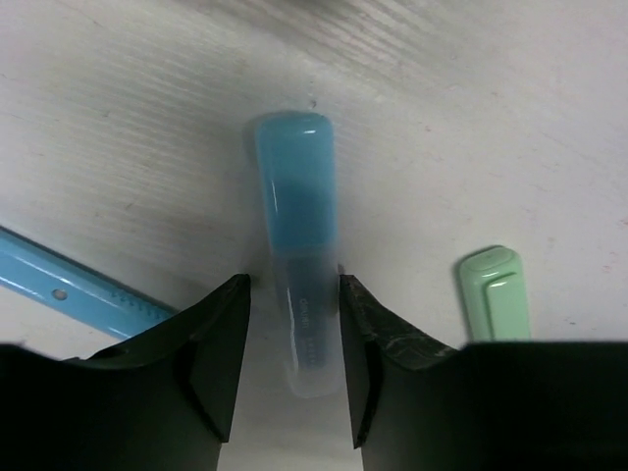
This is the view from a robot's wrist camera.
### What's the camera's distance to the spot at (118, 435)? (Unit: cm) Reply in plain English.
Relative to the camera, the spot at (118, 435) sits at a depth of 5.4 cm.

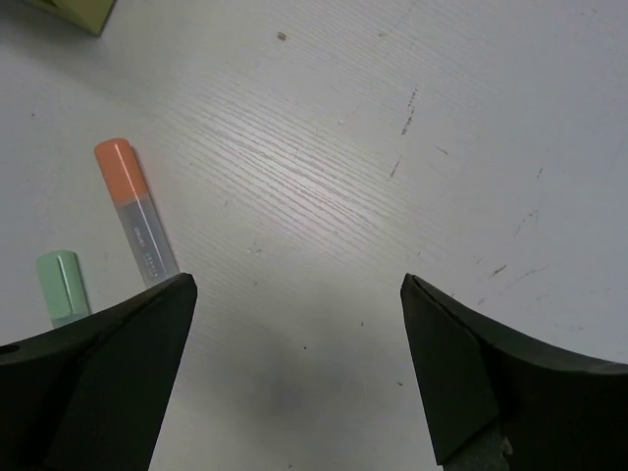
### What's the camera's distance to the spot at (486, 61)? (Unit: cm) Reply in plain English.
Relative to the camera, the spot at (486, 61) sits at a depth of 28.0 cm.

